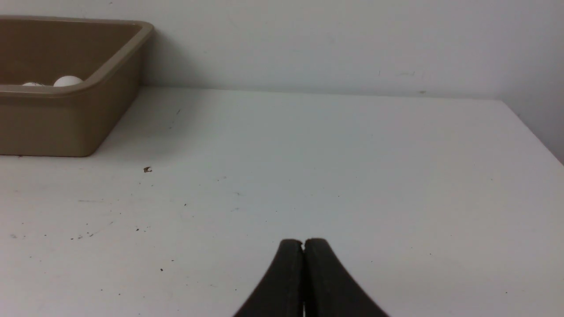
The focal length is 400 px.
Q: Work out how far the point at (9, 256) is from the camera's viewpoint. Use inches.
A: 12.4 inches
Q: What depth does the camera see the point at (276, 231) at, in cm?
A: 34.6 centimetres
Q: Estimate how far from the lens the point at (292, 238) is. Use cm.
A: 34.7 centimetres
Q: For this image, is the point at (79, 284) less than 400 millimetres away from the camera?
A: Yes
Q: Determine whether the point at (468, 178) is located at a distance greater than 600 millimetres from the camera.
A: No
